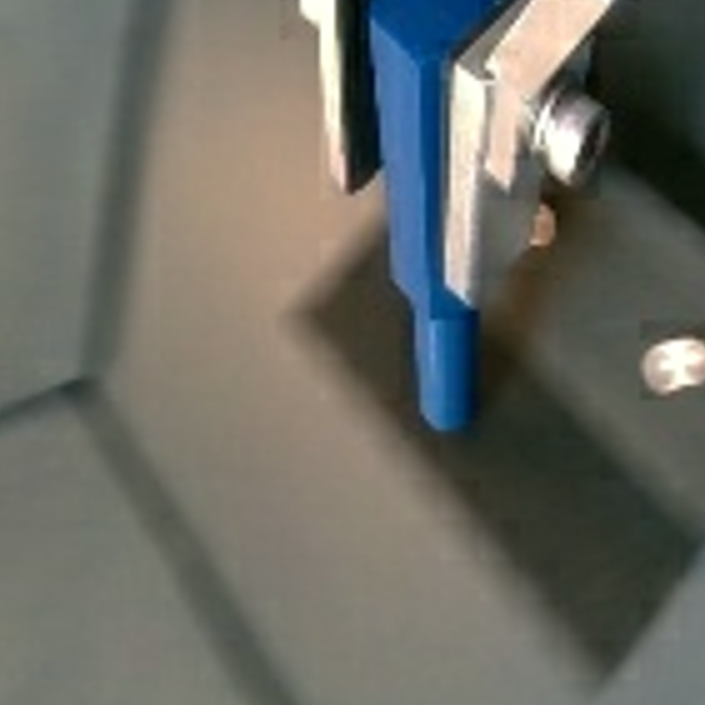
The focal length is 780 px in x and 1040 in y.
So how far away from us is the spot at pixel (107,77) in this picture?
(A) 0.237 m (B) 0.344 m
B

How far is the spot at pixel (277,547) from me, looking through this camera?
(A) 0.328 m (B) 0.077 m (C) 0.159 m
A

Can you tell me whether the spot at pixel (617,92) or the spot at pixel (257,652) is closer to the camera?
(A) the spot at pixel (617,92) (B) the spot at pixel (257,652)
A

For this image, is the camera closer to the spot at pixel (697,332) or not, when compared with the spot at pixel (167,2)?
(A) Yes (B) No
A

Quick check: how far is the spot at pixel (702,522) from the spot at pixel (617,92)?
(A) 0.258 m (B) 0.086 m (C) 0.149 m
B

